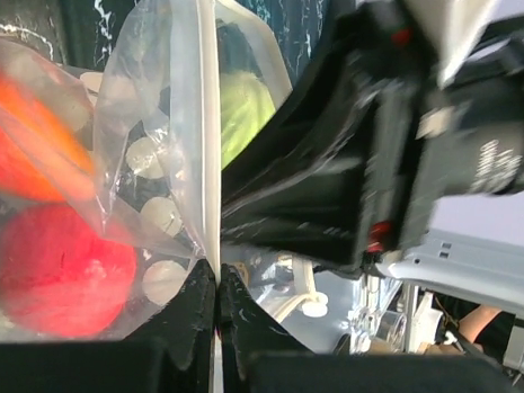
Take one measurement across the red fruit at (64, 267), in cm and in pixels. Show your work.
Physical size ≈ 6.3 cm
Edge pixels: (26, 327), (91, 228)
Apparent size = √((91 − 26)² + (327 − 228)²) = 118 px
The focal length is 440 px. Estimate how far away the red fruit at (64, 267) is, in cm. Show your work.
Depth = focal length × physical size / apparent size = 440 × 6.3 / 118 = 23.5 cm
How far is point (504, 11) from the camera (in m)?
0.604
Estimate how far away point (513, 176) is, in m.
0.167
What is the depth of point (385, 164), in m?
0.157
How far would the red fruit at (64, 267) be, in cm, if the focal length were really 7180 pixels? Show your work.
Depth = focal length × physical size / apparent size = 7180 × 6.3 / 118 = 383.3 cm
